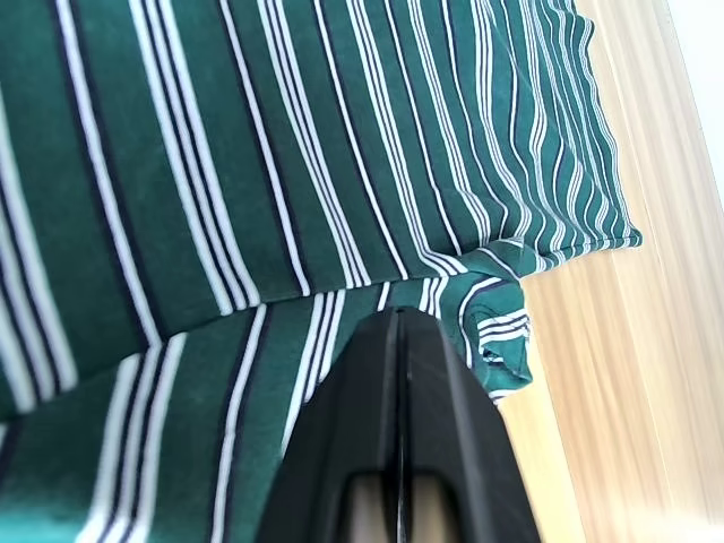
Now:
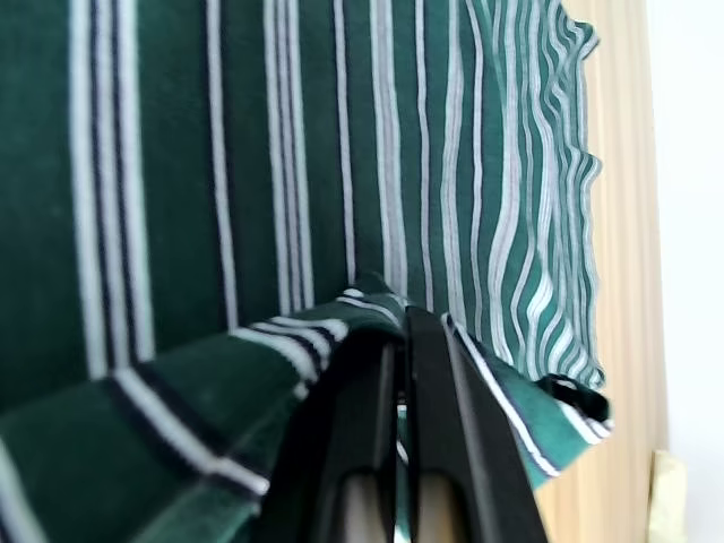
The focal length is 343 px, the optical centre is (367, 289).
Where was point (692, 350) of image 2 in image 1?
out of view
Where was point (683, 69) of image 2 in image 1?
out of view
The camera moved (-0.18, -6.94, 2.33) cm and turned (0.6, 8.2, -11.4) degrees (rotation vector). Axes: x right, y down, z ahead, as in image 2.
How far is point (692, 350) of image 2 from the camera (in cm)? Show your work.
In image 1: out of view, so can't triangulate
Estimated depth: about 58.3 cm
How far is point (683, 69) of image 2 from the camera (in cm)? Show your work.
In image 1: out of view, so can't triangulate
Estimated depth: about 54.5 cm
